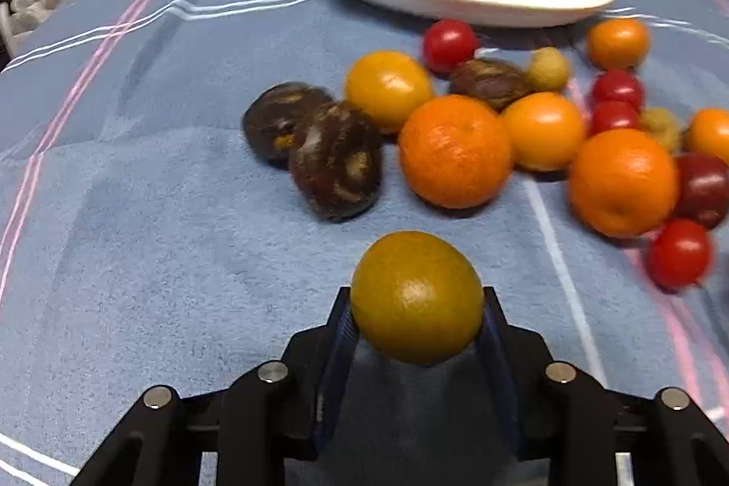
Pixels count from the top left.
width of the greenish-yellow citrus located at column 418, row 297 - 0.04 m
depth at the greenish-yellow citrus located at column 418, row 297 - 0.10 m
